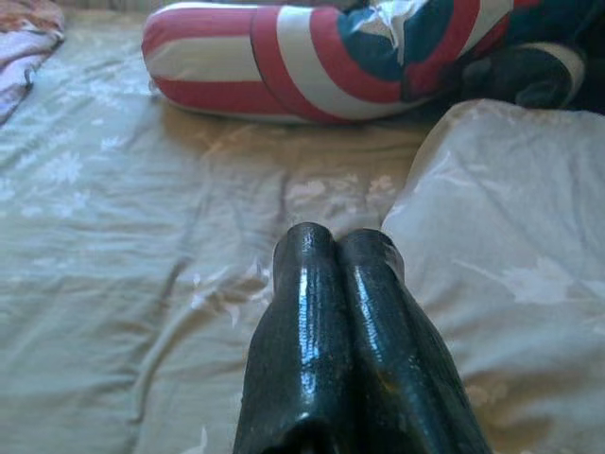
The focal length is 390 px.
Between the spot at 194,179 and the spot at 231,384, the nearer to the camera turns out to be the spot at 231,384.
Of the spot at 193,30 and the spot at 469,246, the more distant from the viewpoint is the spot at 193,30.
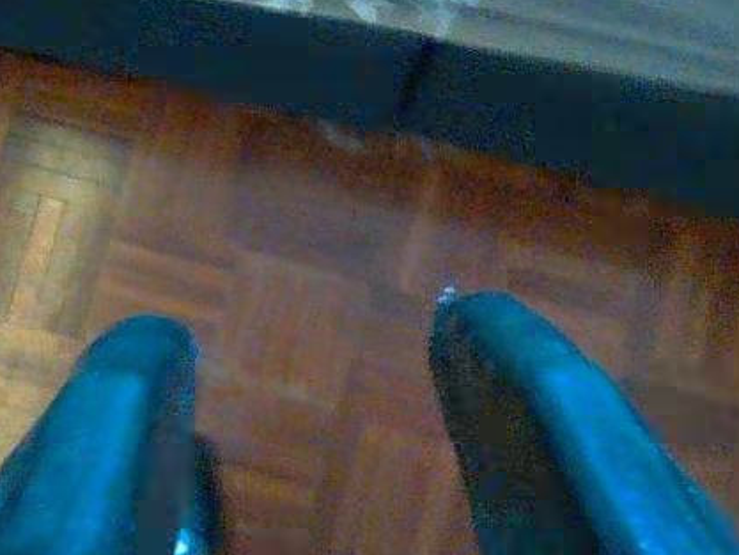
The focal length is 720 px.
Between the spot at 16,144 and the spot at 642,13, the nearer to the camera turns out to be the spot at 642,13.
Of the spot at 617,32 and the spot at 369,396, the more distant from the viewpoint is the spot at 369,396.
